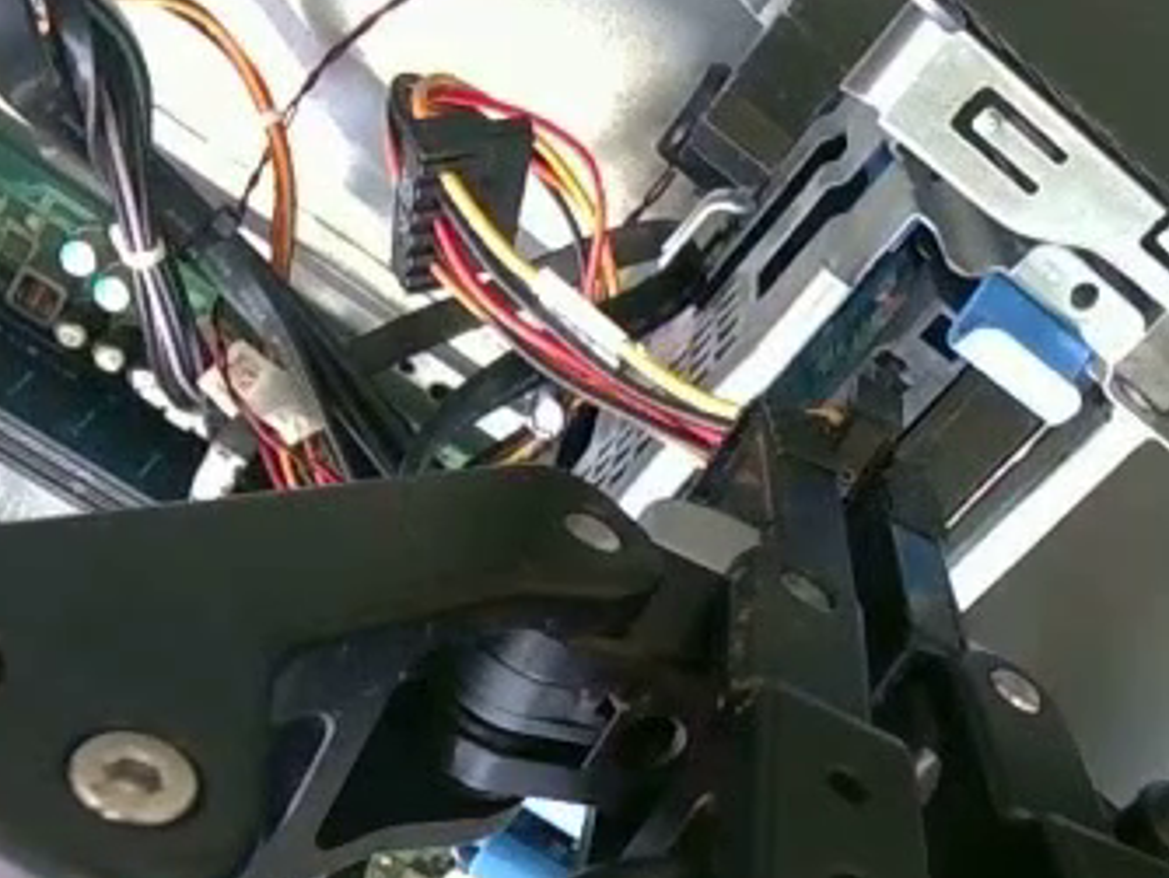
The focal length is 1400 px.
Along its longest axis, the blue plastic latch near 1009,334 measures 0.6 inches.
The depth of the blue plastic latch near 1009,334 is 6.2 inches.
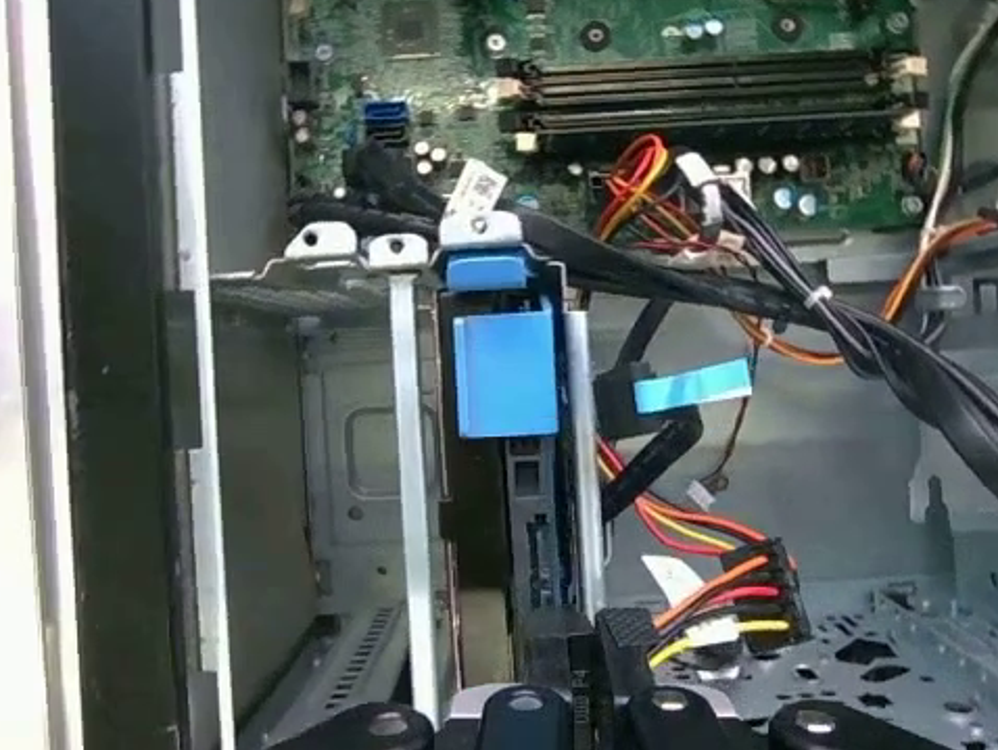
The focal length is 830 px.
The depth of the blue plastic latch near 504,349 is 7.0 inches.
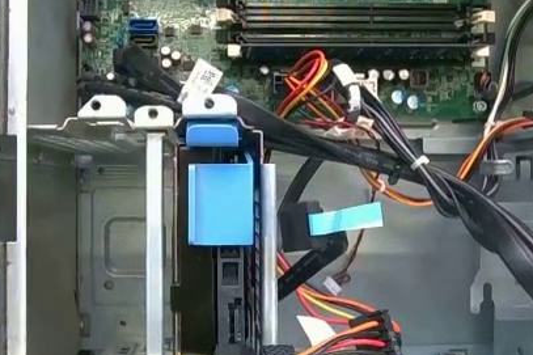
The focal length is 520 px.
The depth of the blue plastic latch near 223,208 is 6.6 inches.
